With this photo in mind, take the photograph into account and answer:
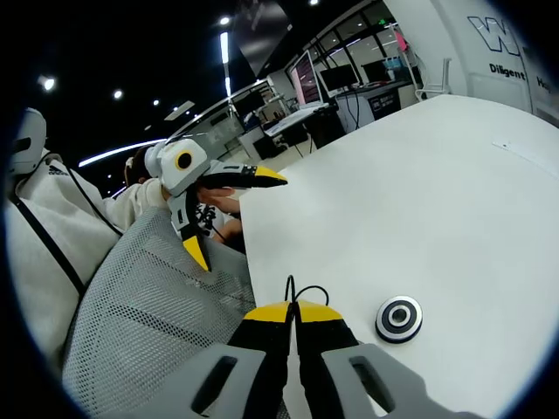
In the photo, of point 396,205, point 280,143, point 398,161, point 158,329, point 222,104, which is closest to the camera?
point 158,329

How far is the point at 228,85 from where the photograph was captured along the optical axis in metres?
4.062

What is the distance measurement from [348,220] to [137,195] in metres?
0.391

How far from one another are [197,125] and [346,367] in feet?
20.365

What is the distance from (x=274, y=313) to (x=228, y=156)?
557.2 cm

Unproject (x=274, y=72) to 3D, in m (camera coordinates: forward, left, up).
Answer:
(4.227, 0.373, 4.141)

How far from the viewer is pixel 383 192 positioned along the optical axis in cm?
27.4

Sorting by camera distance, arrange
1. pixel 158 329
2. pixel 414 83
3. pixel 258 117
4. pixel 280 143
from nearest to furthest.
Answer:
pixel 158 329 < pixel 414 83 < pixel 258 117 < pixel 280 143

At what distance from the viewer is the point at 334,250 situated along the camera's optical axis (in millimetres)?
239

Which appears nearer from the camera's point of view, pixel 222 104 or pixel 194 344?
pixel 194 344

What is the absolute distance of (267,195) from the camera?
478mm

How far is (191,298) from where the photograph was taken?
0.625ft

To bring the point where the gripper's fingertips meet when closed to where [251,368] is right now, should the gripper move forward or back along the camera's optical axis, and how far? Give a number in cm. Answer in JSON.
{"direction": "back", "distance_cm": 8.2}

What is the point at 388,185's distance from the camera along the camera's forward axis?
28.2 cm

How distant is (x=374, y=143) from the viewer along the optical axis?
17.08 inches

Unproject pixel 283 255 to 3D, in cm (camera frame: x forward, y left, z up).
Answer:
(27.7, 0.6, -6.1)

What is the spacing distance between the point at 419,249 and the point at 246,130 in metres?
4.263

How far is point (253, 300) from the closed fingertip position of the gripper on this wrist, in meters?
0.171

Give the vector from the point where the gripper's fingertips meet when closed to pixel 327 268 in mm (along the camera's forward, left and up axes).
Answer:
(95, -46, -5)

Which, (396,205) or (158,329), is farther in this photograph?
(396,205)

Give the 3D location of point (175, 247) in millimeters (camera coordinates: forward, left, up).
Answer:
(231, 161, -47)

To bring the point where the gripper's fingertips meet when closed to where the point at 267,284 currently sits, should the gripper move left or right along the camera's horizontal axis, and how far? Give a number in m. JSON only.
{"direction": "left", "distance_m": 0.032}

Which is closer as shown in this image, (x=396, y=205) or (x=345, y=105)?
(x=396, y=205)

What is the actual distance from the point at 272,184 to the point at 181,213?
0.136m

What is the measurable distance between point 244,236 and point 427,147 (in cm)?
44.6

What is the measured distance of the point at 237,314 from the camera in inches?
8.94

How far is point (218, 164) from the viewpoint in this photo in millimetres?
274
